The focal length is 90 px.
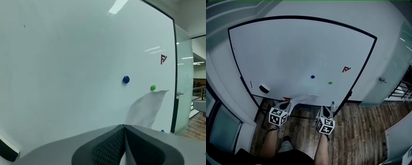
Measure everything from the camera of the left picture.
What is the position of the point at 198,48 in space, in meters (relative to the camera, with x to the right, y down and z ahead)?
(2.784, -1.053, 1.674)

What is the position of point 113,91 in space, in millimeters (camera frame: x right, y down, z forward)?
(40, 34, 348)

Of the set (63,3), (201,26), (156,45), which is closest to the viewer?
(63,3)

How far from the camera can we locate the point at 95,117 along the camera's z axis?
1.095 ft

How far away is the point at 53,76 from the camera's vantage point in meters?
0.287

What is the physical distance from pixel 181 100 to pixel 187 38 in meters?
1.627

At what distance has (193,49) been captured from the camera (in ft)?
5.294

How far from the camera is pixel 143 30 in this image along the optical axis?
371 mm

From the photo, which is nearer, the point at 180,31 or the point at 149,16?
the point at 149,16

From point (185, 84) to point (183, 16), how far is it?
201.5cm

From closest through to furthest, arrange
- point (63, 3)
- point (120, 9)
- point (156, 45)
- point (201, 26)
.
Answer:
point (63, 3), point (120, 9), point (156, 45), point (201, 26)

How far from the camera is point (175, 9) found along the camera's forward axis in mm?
1558

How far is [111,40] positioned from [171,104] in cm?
53.2

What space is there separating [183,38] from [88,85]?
2523 mm

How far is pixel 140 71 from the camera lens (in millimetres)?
380

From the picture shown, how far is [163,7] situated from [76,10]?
7.809 feet

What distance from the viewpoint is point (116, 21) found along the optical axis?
1.084 feet

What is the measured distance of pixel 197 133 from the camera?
1.461 metres

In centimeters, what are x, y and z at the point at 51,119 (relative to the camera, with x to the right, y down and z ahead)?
(-17.5, 12.3, 29.1)

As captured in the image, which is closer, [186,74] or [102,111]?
[102,111]

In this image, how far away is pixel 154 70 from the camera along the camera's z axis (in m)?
0.406

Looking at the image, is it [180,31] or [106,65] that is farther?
[180,31]

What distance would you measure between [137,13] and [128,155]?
52.0cm
